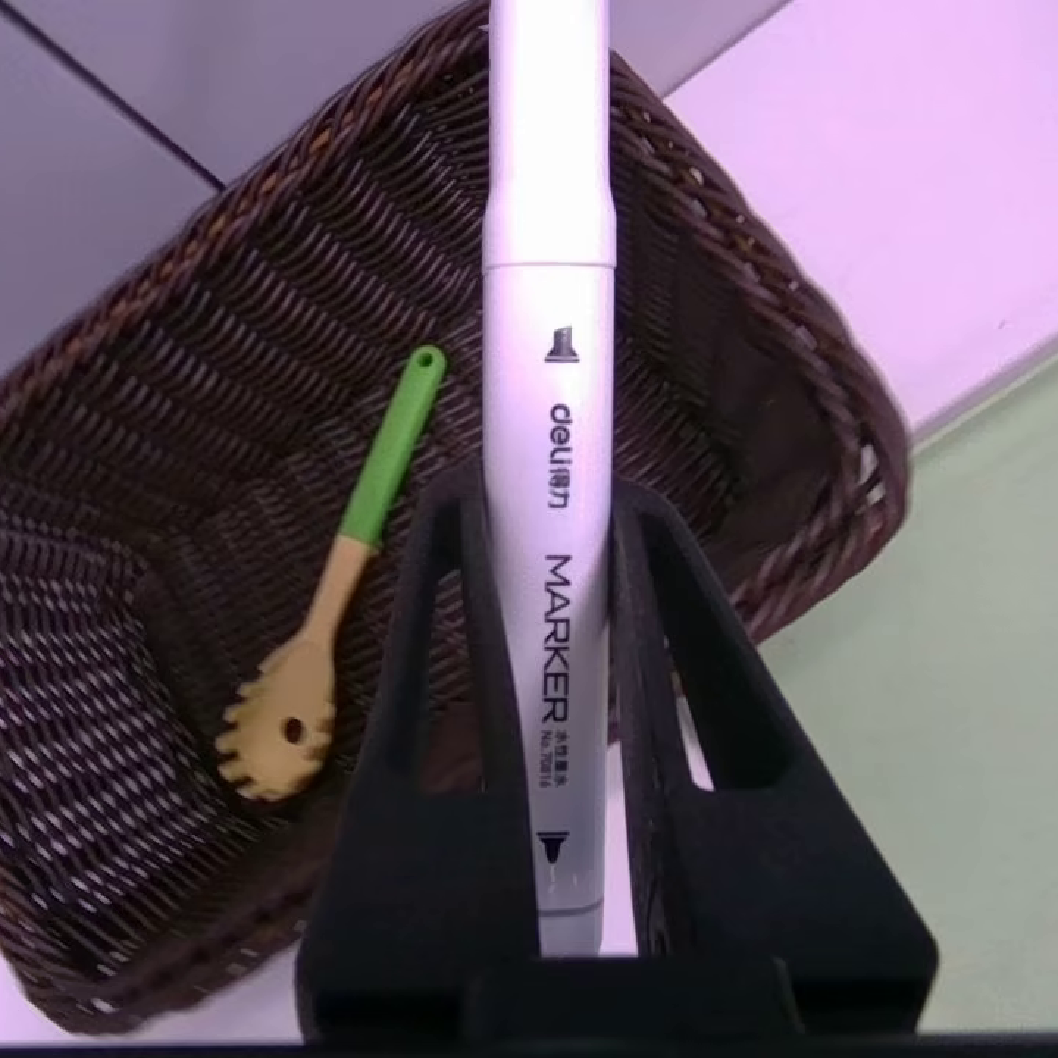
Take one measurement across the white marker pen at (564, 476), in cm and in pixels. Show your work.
Real span ≈ 1.7 cm
Edge pixels: (483, 476), (611, 477)
Span in pixels = √((611 - 483)² + (477 - 476)²) = 128 px
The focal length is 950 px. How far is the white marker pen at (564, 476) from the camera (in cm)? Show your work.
Distance = focal length × real span / span in pixels = 950 × 1.7 / 128 = 12.6 cm
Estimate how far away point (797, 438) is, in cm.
25.4
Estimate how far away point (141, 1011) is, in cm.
26.8
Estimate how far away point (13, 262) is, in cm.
28.6
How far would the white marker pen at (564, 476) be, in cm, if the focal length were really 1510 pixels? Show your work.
Distance = focal length × real span / span in pixels = 1510 × 1.7 / 128 = 20.1 cm
